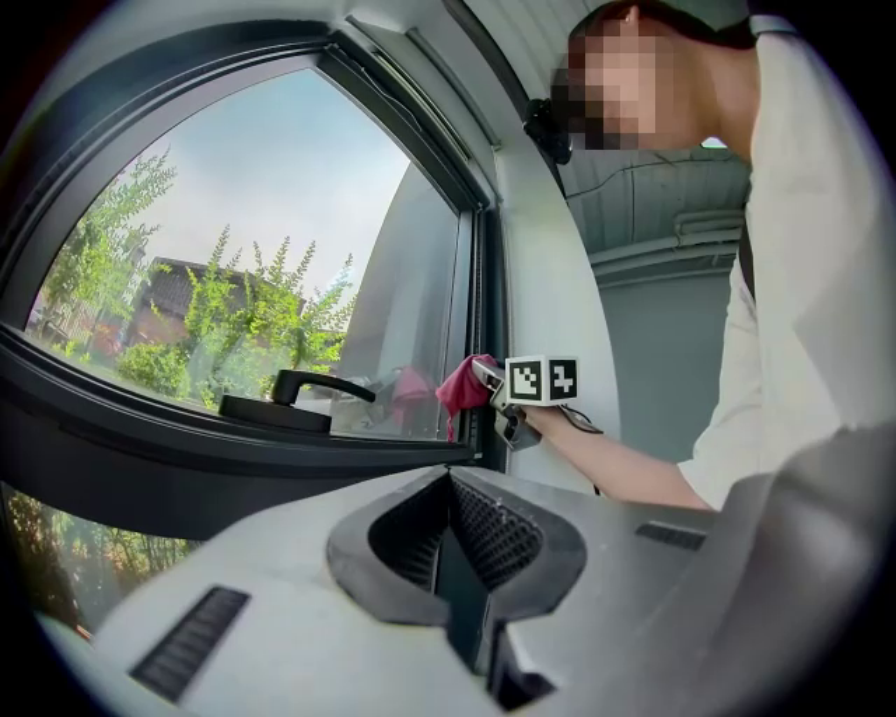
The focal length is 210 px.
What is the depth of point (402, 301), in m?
0.462
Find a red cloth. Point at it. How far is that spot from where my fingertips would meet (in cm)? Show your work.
Where the fingertips would meet: at (460, 459), depth ≈ 11.0 cm
Red cloth: at (462, 392), depth ≈ 41.5 cm
Ahead = object depth - fingertip depth = 41.5 - 11.0 = 30.5 cm
Right of the fingertips ≈ 2.4 cm
Down from the fingertips ≈ 0.8 cm
Distance = √(ahead² + right² + down²) = √(30.5² + 2.4² + 0.8²) = 30.6 cm
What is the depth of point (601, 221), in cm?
129.2
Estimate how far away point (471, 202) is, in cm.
59.6
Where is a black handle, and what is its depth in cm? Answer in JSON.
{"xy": [287, 384], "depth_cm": 18.9}
